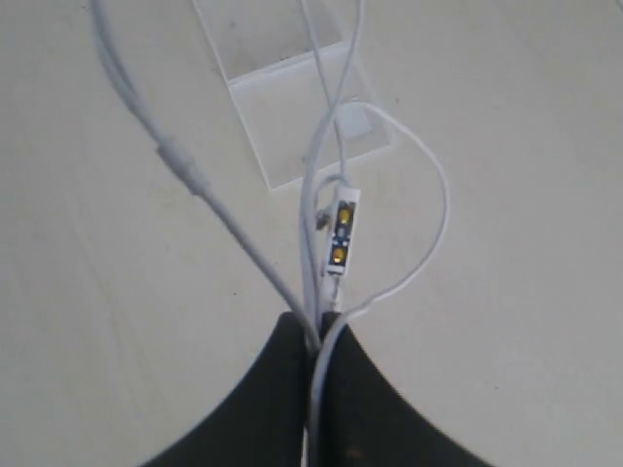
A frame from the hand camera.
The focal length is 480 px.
The range from the camera to pixel <599, 215> is 379 mm.
The range from the camera to pixel <166, 395> is 340 mm.
The range from the camera to pixel <155, 69> is 400 mm.
The range from the camera to pixel <355, 444> is 66 mm.
The range from the camera to pixel <392, 20> is 417 mm.
The range from the camera to pixel <551, 96> is 403 mm.
As the crow flies, pixel <551, 96> to pixel <599, 215> is 105 mm.
The distance separating pixel <155, 69> and pixel <166, 395> is roughly 256 mm.
